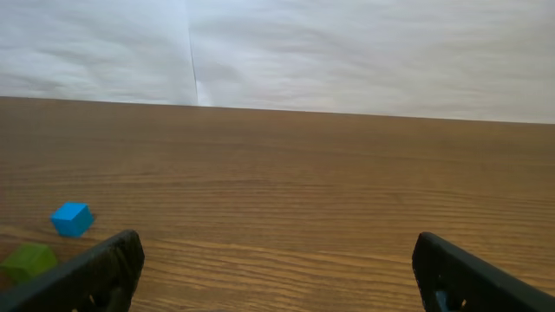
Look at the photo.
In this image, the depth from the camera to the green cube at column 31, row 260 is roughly 26.1 cm.
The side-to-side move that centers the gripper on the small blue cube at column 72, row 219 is 22.7 cm to the left.
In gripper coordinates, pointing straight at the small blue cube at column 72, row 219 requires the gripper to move down.
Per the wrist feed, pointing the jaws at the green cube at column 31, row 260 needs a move down.
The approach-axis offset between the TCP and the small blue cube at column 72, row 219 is 16.3 cm.
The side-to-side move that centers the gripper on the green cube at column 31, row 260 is 22.9 cm to the left.
